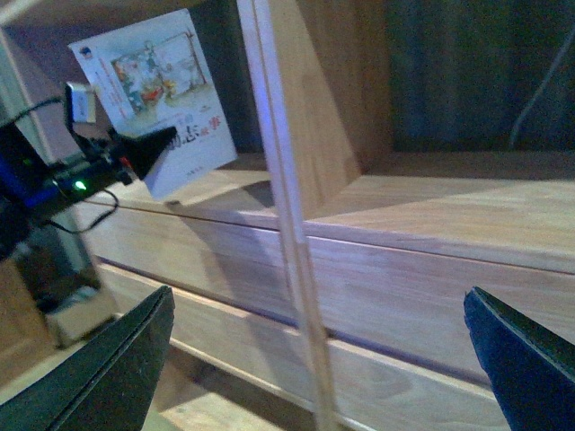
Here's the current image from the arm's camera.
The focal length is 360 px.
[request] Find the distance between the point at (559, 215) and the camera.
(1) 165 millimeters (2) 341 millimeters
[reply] (2)
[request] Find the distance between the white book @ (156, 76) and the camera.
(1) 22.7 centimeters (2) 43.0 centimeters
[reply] (2)
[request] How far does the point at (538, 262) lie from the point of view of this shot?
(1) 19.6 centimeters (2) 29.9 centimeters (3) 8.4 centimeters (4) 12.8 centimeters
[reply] (2)
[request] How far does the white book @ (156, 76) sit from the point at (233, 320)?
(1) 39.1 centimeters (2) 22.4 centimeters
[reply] (1)
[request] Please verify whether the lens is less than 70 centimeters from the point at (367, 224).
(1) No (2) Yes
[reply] (2)
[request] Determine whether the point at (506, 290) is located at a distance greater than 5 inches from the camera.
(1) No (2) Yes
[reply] (2)
